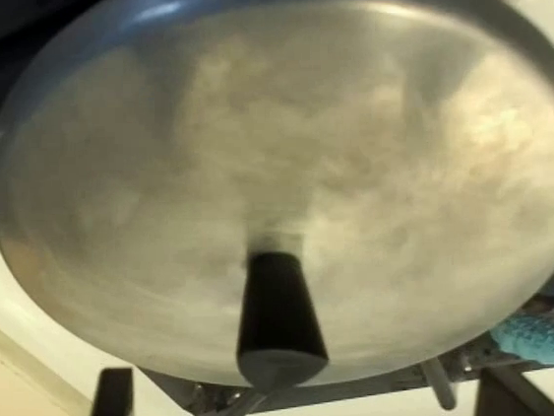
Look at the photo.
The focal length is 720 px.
Determine the physical width of the tapered black knob. Roughly is fine. I'd estimate 2 cm.
Give an estimate of the overall length of the tapered black knob. Roughly is fine. I'd guess 4 cm.
Tell me how far it is between the round metal lid near (x=377, y=147) and the tapered black knob near (x=280, y=314). Roughly is fine. Looks like 4 cm.
